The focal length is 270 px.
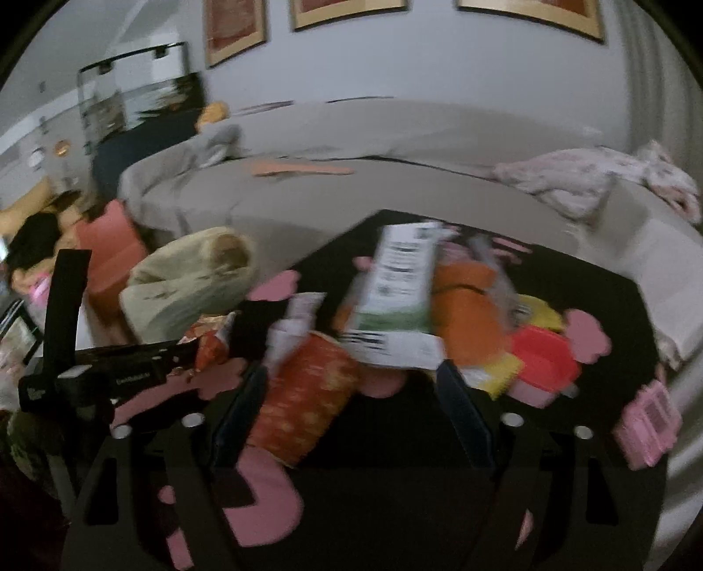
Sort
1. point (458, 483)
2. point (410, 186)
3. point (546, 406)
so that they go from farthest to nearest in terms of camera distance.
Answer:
point (410, 186), point (546, 406), point (458, 483)

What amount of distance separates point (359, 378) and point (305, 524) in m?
0.11

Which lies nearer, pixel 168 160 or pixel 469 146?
pixel 469 146

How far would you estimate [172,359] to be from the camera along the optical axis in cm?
17.8

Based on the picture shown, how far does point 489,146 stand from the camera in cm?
79.2

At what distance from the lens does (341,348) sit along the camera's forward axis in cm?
17.6

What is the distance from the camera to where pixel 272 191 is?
32.80 inches

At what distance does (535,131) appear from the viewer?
0.67 m

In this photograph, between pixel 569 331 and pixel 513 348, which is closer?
pixel 513 348

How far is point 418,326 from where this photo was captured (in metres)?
0.19

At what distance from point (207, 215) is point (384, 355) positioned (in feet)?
3.02

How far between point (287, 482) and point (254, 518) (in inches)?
1.53

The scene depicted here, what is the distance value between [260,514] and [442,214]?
624 millimetres

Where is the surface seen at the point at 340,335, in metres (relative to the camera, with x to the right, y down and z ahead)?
(-0.009, 0.032, 0.217)

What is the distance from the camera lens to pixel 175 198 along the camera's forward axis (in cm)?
99.1

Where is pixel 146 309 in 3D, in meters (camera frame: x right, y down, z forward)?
(-0.284, 0.020, 0.298)

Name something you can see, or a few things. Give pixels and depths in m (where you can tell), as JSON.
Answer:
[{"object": "red paper cup", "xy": [303, 395], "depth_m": 0.156}, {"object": "pink basket", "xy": [650, 422]}, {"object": "orange wrapper", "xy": [466, 308], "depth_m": 0.207}, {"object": "red bowl", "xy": [545, 356], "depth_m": 0.193}]

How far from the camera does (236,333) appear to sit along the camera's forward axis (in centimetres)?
28.8
